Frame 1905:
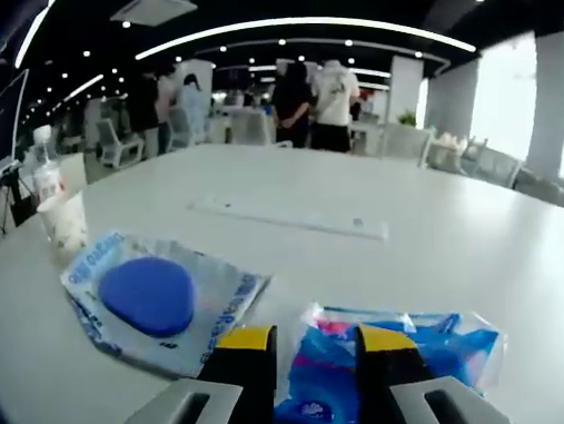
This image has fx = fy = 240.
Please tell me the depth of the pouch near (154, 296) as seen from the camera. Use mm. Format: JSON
{"estimate_mm": 162}
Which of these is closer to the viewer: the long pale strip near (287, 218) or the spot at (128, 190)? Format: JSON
{"estimate": "long pale strip near (287, 218)"}
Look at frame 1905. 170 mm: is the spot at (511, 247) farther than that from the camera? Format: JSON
{"estimate": true}
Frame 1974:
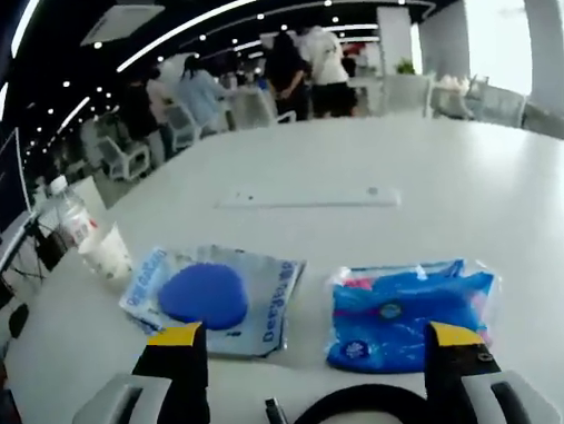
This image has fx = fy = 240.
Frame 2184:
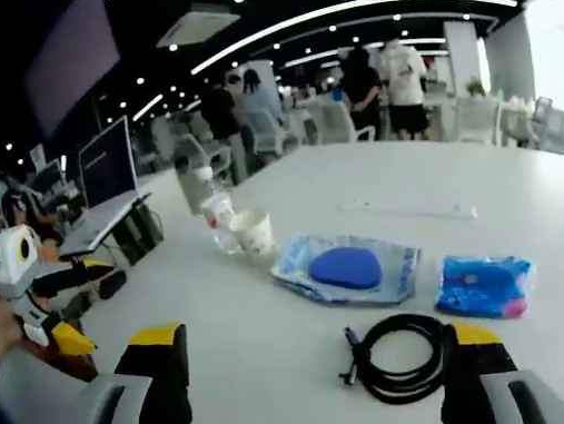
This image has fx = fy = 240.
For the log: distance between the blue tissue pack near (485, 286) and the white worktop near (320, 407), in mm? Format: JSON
{"estimate_mm": 238}
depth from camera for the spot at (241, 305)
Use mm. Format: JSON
{"estimate_mm": 328}
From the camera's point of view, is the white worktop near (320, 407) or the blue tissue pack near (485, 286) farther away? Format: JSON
{"estimate": "blue tissue pack"}
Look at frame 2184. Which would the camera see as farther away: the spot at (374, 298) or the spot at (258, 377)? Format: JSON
{"estimate": "spot at (374, 298)"}
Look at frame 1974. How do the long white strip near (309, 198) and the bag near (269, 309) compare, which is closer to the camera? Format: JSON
{"estimate": "bag"}
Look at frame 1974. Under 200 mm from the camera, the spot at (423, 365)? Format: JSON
{"estimate": true}
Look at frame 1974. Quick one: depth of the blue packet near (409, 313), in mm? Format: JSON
{"estimate_mm": 143}
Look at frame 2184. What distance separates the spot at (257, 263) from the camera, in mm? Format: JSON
{"estimate_mm": 401}
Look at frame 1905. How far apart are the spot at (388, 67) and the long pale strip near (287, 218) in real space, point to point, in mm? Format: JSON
{"estimate_mm": 5991}
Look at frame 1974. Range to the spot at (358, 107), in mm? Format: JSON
{"estimate_mm": 2437}
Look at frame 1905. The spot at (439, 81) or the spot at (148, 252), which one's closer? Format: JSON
{"estimate": "spot at (148, 252)"}
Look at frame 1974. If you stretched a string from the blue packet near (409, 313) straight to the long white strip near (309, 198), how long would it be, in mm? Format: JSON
{"estimate_mm": 236}
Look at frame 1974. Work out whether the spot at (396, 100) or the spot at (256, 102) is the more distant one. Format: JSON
{"estimate": "spot at (256, 102)"}
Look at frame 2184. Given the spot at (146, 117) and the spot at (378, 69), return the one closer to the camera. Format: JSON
{"estimate": "spot at (378, 69)"}
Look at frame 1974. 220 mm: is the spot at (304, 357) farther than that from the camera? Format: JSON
{"estimate": false}
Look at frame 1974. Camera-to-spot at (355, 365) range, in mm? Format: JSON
{"estimate_mm": 133}
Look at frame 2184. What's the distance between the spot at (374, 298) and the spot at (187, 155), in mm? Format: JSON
{"estimate_mm": 2910}
